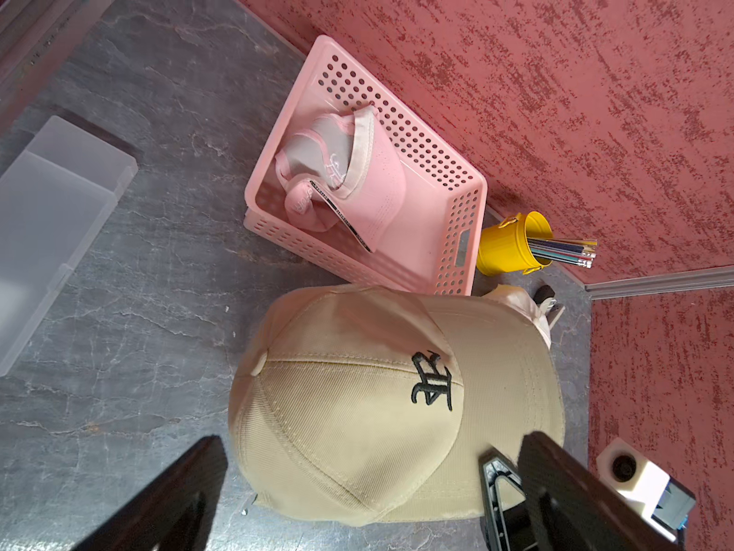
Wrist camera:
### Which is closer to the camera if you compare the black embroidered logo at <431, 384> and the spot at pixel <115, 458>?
The closer one is the black embroidered logo at <431, 384>.

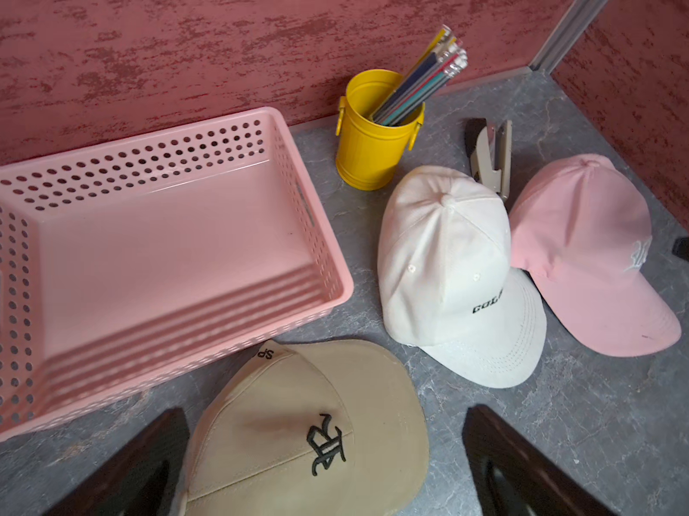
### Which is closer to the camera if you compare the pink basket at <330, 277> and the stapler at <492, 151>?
The closer one is the pink basket.

